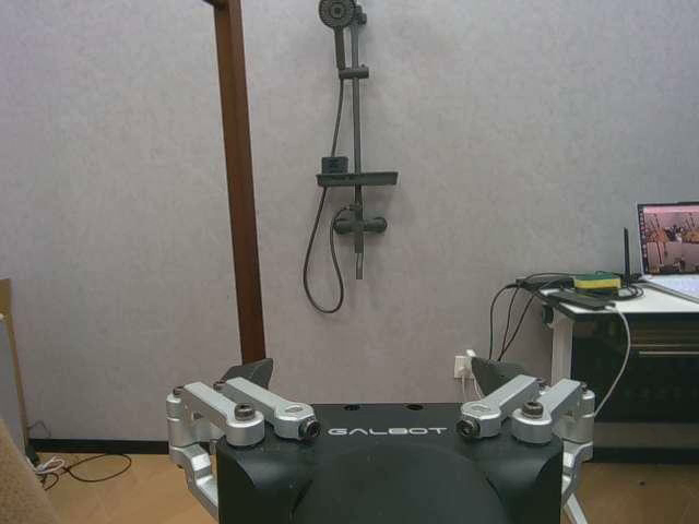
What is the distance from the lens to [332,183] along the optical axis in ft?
4.812

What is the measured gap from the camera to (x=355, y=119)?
4.864ft

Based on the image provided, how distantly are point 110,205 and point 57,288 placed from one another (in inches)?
16.84

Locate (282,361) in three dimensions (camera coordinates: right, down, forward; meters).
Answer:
(-0.277, 0.370, 1.697)

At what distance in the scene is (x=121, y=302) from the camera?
1.724 metres

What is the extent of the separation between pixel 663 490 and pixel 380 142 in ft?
5.161

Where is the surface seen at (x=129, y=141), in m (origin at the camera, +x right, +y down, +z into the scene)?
(-0.847, -0.482, 1.620)

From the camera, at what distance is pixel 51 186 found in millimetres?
1678

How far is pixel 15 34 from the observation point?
160.2 centimetres

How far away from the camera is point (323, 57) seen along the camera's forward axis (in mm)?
1514

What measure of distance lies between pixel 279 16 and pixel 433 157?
737mm

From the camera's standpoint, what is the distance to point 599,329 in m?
1.228

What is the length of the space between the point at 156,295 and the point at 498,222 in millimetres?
1344

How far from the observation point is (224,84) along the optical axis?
2.593 feet

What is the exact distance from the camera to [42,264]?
1732mm

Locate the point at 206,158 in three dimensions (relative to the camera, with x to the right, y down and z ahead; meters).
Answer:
(-0.545, -0.410, 1.604)

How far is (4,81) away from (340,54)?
131.1 cm

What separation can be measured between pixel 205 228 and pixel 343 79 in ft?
2.454
